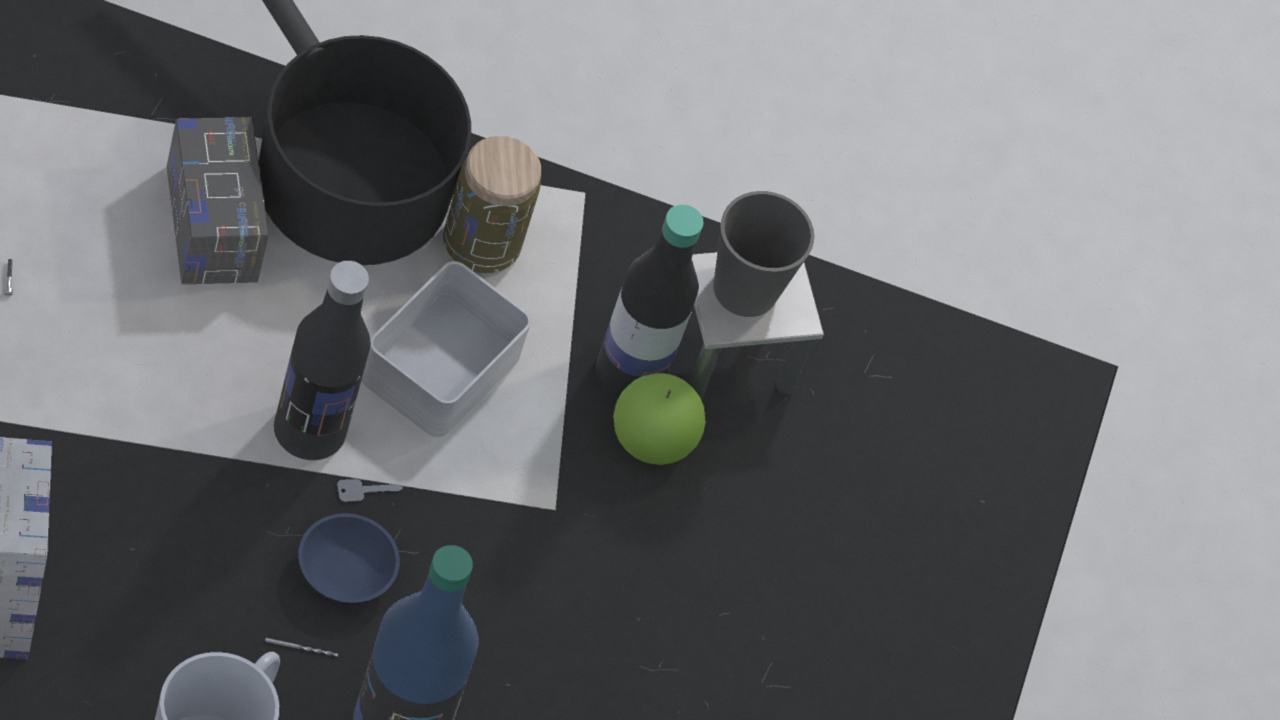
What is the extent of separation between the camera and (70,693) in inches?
159.59

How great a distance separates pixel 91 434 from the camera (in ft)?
13.71

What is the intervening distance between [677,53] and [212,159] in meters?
1.30

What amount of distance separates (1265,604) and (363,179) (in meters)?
1.31

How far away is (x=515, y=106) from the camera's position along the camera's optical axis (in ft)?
17.75

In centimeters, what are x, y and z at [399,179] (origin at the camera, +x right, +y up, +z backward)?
(-20.3, 15.2, -436.1)

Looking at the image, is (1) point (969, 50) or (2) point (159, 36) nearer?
(2) point (159, 36)

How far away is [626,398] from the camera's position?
4.23 m

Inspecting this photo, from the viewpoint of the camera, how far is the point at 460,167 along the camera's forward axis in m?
4.27

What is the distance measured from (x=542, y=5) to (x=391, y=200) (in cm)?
116.6

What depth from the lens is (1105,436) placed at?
5330 mm

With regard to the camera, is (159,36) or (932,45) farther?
(932,45)

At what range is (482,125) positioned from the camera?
5.39 meters

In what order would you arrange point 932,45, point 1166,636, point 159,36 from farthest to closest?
point 932,45, point 1166,636, point 159,36

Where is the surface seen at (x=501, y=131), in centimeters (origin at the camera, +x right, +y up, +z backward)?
(-14.4, 23.8, -538.9)

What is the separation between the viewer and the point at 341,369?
4090mm

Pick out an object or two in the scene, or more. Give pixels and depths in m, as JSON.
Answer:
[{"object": "jar", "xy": [493, 204], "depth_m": 4.246}, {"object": "bottle", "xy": [423, 648], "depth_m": 3.889}]

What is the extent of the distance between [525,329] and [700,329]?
0.471 ft
